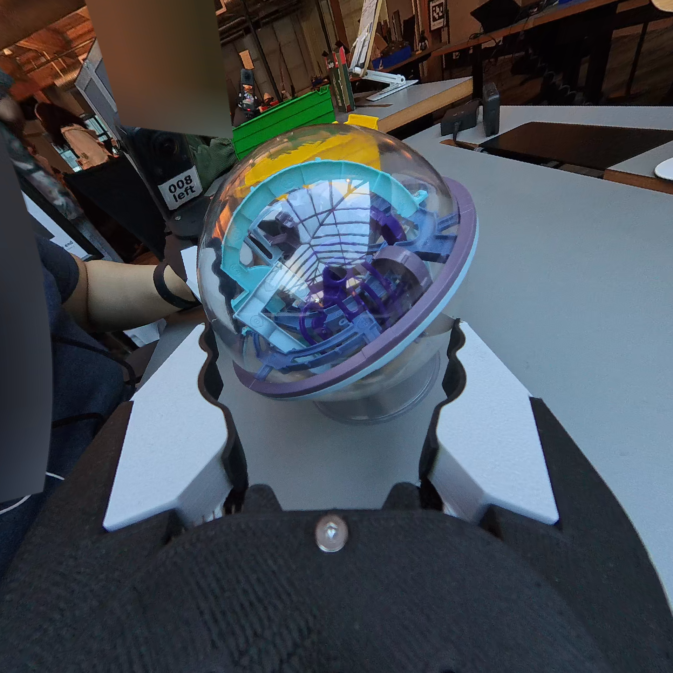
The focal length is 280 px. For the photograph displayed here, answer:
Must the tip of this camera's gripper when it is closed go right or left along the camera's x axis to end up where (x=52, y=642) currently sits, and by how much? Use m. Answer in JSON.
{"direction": "left", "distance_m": 0.040}

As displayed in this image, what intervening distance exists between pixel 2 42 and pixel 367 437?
6.18 meters

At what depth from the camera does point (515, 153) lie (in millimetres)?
441

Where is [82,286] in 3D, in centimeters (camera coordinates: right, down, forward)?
(-34.2, -6.8, 38.1)

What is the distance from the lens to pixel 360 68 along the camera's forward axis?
954mm

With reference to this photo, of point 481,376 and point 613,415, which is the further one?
point 613,415

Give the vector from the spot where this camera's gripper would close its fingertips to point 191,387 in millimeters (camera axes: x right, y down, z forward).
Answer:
(-43, 29, -66)

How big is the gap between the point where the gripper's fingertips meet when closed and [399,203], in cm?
6.1

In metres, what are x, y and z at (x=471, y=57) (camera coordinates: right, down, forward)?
(1.082, -2.239, 2.268)

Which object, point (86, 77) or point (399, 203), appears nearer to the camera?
point (399, 203)

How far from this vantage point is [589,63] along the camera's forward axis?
5.528 feet

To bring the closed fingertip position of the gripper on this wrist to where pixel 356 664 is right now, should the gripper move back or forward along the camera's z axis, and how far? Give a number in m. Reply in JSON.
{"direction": "back", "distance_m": 0.116}

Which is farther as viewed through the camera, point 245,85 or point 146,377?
point 245,85

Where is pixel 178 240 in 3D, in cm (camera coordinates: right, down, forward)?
(-14.5, -8.8, 25.9)

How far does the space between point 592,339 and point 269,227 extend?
21.7 centimetres

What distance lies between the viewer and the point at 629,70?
2.45m

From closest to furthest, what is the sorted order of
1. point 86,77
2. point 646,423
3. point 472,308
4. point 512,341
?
point 646,423
point 512,341
point 472,308
point 86,77

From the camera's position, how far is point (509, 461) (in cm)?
6.6

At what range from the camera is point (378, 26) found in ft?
14.32

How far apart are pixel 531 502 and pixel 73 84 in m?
7.47

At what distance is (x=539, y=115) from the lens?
1.679 feet

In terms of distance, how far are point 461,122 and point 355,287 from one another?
0.69 metres

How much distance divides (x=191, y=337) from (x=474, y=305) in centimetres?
22.4

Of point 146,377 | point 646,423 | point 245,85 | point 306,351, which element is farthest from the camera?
point 245,85

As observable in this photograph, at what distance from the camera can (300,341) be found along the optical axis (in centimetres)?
12.4

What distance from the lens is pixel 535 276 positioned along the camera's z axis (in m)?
0.25

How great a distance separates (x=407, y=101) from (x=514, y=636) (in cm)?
100.7
